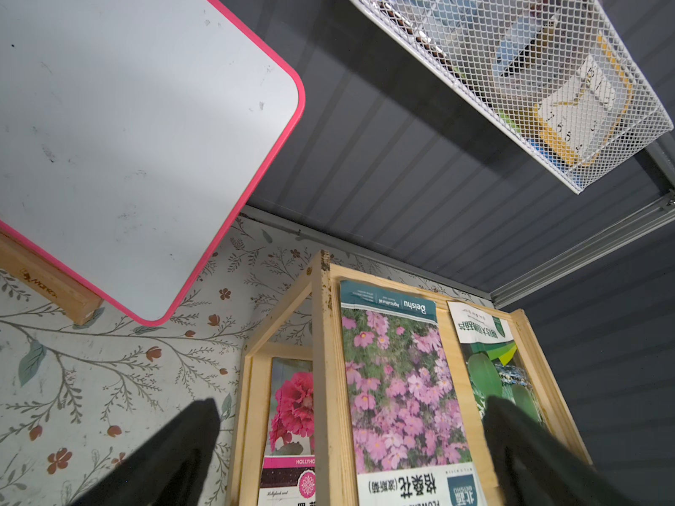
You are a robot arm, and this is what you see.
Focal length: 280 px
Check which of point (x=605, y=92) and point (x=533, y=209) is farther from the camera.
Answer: point (x=533, y=209)
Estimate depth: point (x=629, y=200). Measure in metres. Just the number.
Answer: 0.569
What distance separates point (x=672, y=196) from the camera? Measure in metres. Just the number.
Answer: 0.547
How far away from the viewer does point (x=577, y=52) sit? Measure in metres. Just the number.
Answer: 0.253
